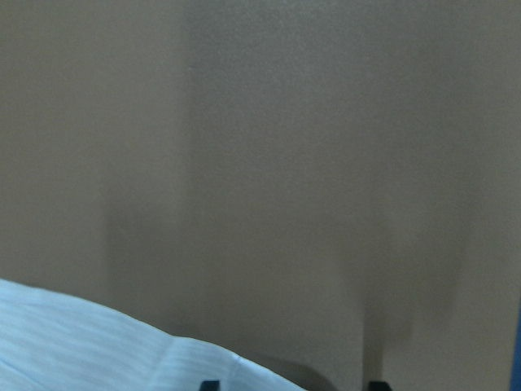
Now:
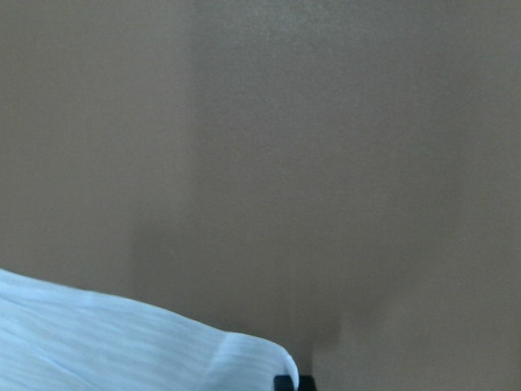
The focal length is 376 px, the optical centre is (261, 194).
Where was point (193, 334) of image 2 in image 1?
[142, 335]
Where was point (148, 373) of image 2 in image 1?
[96, 374]
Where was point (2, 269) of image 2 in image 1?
out of view
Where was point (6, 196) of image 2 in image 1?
out of view
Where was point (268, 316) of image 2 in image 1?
[219, 319]
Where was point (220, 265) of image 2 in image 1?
[171, 265]
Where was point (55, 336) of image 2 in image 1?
[2, 333]
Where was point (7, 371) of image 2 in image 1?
out of view
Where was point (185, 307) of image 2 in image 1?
[134, 307]
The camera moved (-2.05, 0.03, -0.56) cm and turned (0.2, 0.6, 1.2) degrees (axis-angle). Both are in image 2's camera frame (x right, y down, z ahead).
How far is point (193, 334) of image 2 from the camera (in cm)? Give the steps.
In image 1: (142, 335)
Lens distortion: small
Without the rotation = (142, 335) rotated by (-0.2, -0.6, -1.2) degrees = (141, 339)
Disparity in x = 141 - 193 = -52 px
Pixels from centre = 141 - 261 = -120 px
Depth = (focal length * move right - pixels from centre * move ahead) / disparity = (376 * (-2.05) - (-120) * (-0.56)) / (-52) = (-770.8 - 67.2) / (-52) = -838 / (-52) = 16.1 cm
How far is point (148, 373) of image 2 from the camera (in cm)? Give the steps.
In image 1: (96, 374)
Lens distortion: small
Without the rotation = (96, 374) rotated by (-0.2, -0.6, -1.2) degrees = (95, 380)
Disparity in x = 95 - 148 = -53 px
Pixels from centre = 95 - 261 = -166 px
Depth = (focal length * move right - pixels from centre * move ahead) / disparity = (376 * (-2.05) - (-166) * (-0.56)) / (-53) = (-770.8 - 92.96) / (-53) = -863.76 / (-53) = 16.3 cm
